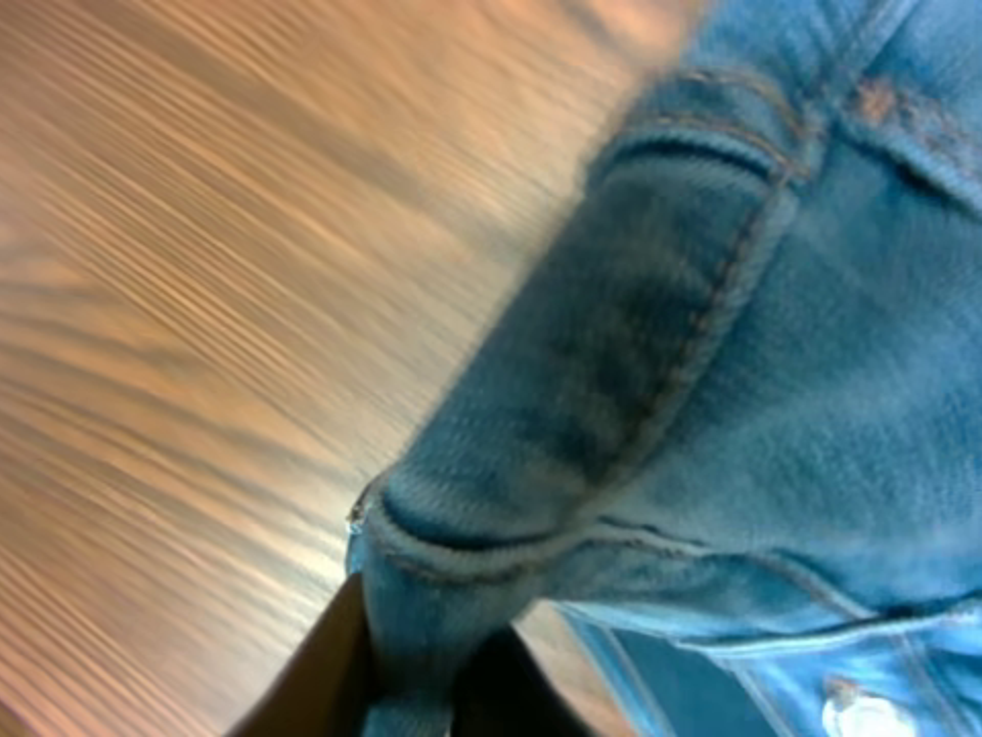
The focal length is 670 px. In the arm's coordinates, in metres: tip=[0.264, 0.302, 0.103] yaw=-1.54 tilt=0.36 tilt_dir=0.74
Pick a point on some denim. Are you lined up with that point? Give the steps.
Denim: pixel (737, 457)
Spot straight below the gripper: (496, 430)
Error right in the picture ≈ 0.067 m
Error up in the picture ≈ -0.005 m
Picture right, in the arm's axes = (cos(yaw), sin(yaw)) = (cos(-1.54), sin(-1.54)) = (0.031, -1.000)
Picture up, in the arm's axes = (-sin(yaw), cos(yaw)) = (1.000, 0.031)
Move = error right × picture right + error up × picture up = 0.067 × (0.031, -1.000) + (-0.005) × (1.000, 0.031) = (-0.003, -0.067) m
New position = tip + move = (0.264, 0.302) + (-0.003, -0.067) = (0.261, 0.235) m
Distance to move = √((-0.003)² + (-0.067)²) = 0.067 m
Lined up (within 0.02 m)? 0.067 ≥ 0.02, so no
